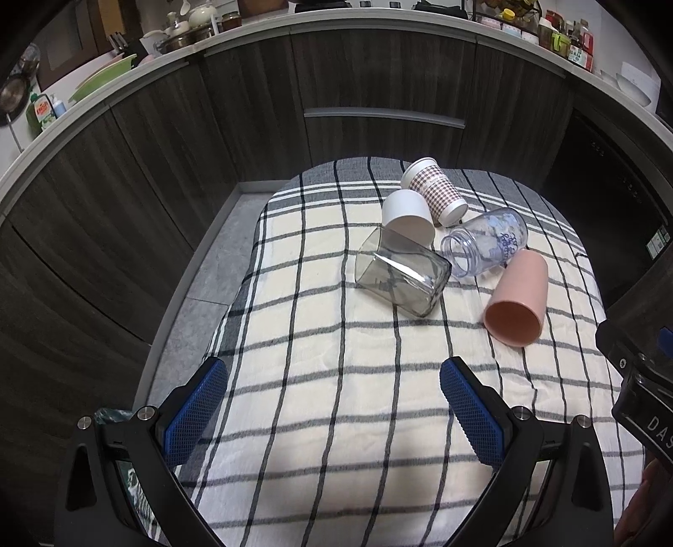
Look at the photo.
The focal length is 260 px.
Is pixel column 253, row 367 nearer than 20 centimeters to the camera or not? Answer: No
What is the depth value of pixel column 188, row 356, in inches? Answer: ~31.6 inches
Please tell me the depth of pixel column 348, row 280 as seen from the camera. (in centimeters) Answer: ~32.4 centimeters
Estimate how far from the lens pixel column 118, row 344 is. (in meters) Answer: ~0.570 meters
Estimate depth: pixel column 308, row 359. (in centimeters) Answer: ~27.3 centimeters
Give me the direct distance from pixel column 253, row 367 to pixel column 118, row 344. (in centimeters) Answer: ~64.7 centimeters
